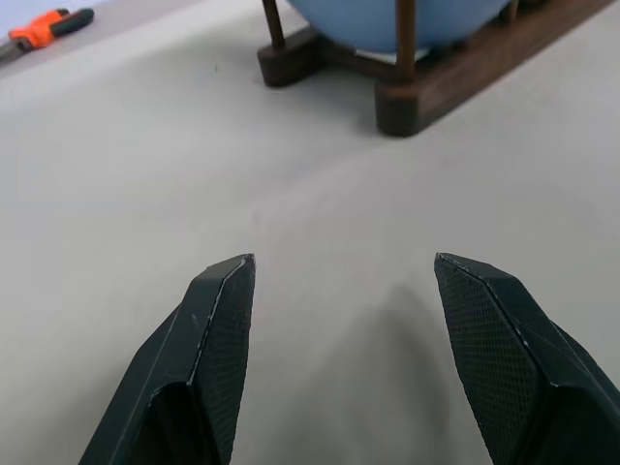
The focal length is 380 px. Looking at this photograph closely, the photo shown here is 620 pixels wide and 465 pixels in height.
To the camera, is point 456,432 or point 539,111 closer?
point 456,432

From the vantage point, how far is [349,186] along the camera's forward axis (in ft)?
0.505

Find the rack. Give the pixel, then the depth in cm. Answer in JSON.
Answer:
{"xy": [425, 81], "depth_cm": 16.5}

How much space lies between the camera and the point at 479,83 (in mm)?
181

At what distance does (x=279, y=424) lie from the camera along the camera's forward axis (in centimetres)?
9.0

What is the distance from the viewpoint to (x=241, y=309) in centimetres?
9.4

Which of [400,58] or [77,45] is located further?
[77,45]

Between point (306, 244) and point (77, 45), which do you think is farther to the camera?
point (77, 45)

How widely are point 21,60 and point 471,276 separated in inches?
19.17

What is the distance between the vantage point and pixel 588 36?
20.5cm

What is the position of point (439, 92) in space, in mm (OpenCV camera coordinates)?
(57, -62, 168)

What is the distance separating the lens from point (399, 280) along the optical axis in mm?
117

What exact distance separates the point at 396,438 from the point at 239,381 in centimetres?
3.8

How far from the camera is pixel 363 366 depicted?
0.326ft

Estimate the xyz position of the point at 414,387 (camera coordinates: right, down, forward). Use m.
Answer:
(0.025, 0.038, 0.093)

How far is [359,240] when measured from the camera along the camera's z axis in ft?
0.430

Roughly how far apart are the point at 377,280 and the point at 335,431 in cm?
4.6

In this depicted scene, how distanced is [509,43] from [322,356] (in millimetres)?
172
